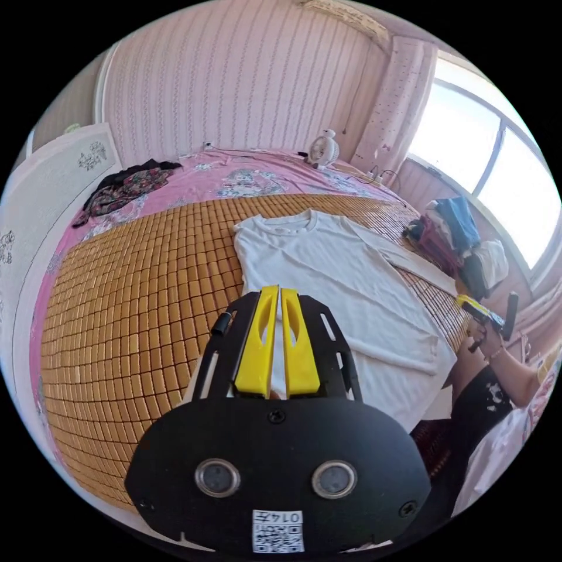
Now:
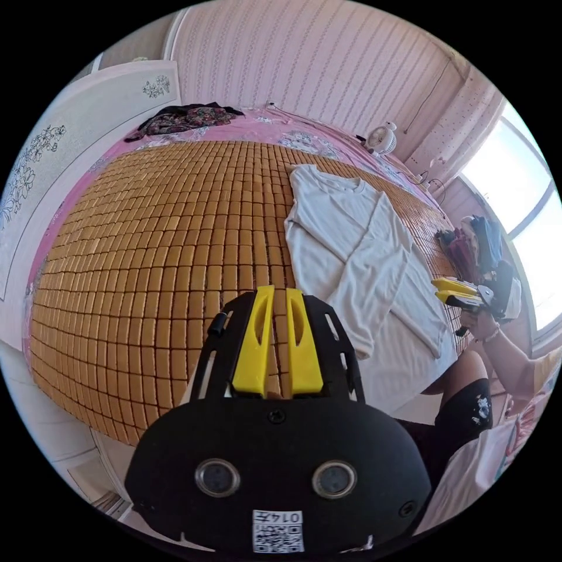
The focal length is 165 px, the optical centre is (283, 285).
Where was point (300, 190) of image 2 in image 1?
[248, 261]
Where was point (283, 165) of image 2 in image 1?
[226, 228]
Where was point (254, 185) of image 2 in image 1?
[199, 269]
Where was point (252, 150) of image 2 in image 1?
[192, 217]
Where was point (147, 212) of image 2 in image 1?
[108, 332]
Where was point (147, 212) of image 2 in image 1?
[108, 331]
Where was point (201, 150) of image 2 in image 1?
[141, 232]
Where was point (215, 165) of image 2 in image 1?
[156, 252]
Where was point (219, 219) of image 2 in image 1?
[175, 329]
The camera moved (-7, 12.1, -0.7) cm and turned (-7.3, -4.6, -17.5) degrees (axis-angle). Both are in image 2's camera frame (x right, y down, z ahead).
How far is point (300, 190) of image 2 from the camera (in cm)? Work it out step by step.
Same point in image 1: (248, 261)
Lens distortion: too large to triangulate
Estimated depth ≈ 39.8 cm
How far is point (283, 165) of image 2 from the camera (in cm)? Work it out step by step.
Same point in image 1: (226, 228)
Lens distortion: too large to triangulate
Estimated depth ≈ 46.7 cm
